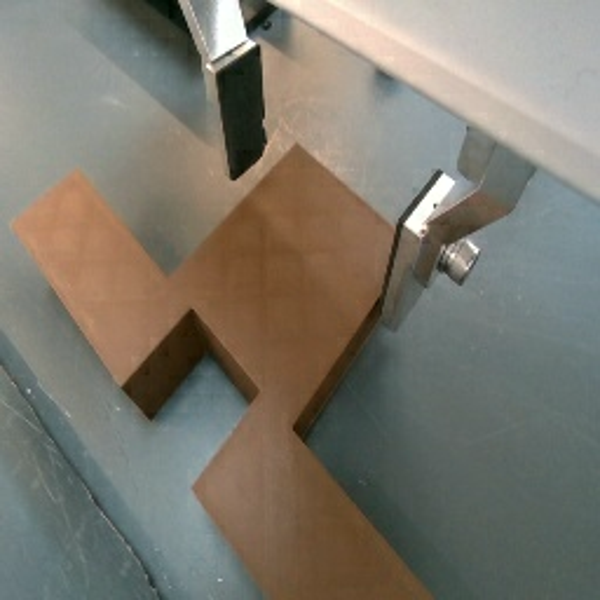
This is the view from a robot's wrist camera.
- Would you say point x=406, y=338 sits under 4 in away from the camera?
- no
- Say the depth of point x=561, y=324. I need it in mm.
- approx. 161 mm
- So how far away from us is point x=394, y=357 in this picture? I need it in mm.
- approx. 154 mm
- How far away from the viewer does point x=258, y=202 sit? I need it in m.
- approx. 0.145 m
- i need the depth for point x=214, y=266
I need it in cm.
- approx. 13.4 cm
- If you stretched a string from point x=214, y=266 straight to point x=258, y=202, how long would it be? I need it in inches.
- approx. 1.1 in
